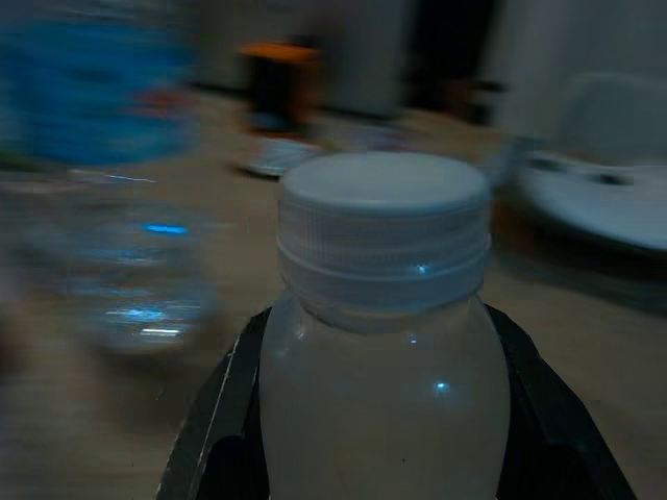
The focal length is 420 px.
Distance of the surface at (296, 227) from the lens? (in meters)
~0.062 meters.
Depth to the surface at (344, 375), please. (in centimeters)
~6.6 centimeters.
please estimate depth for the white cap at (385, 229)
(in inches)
~2.2 inches.
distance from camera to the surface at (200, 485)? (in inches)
~2.3 inches.
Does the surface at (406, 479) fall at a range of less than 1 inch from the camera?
No.
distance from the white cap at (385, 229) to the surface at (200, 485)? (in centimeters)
~4.5 centimeters.
